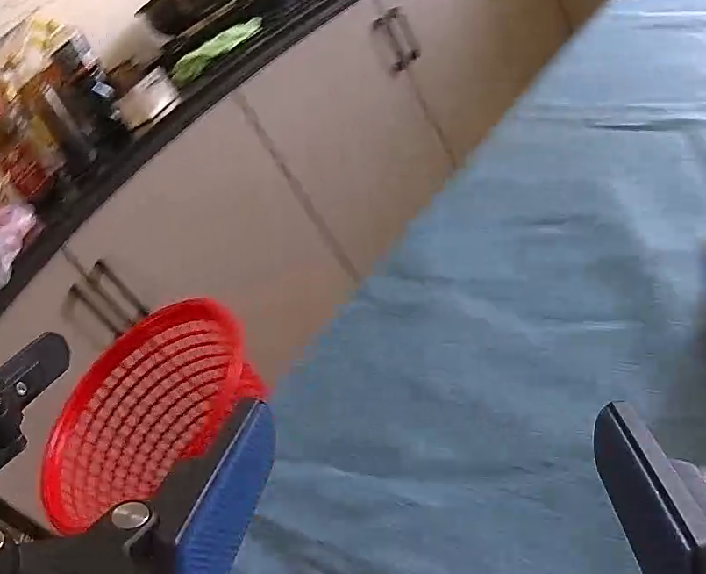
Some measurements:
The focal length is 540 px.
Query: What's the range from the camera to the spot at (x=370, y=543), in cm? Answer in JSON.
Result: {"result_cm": 20.1}
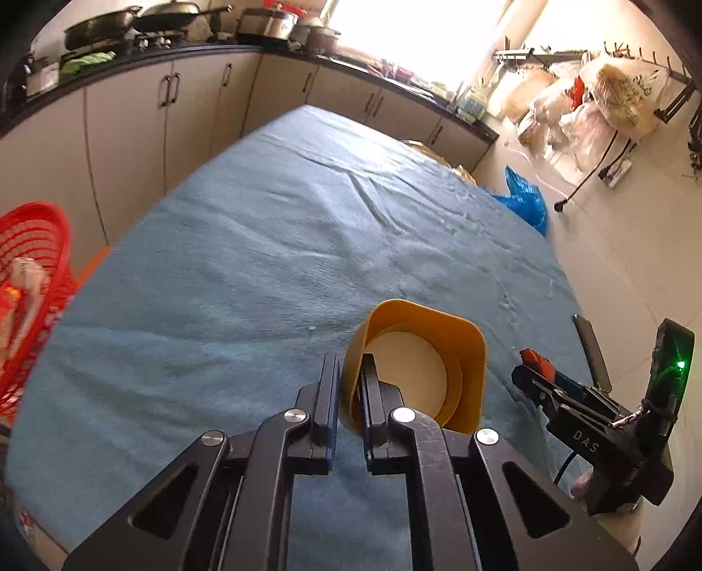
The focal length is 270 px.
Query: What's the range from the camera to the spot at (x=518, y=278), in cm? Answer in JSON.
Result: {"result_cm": 35.0}
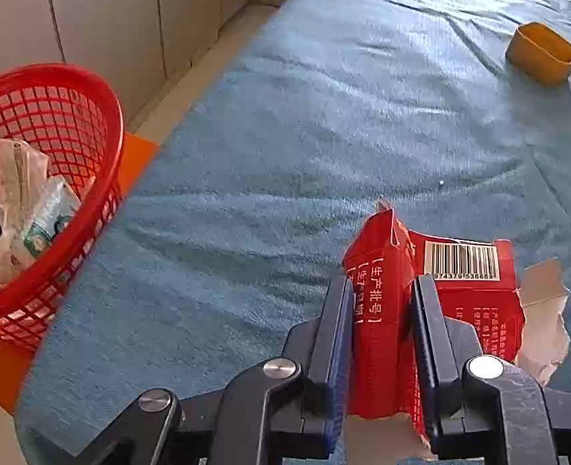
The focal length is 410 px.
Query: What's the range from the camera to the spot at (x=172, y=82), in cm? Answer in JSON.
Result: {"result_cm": 131.4}
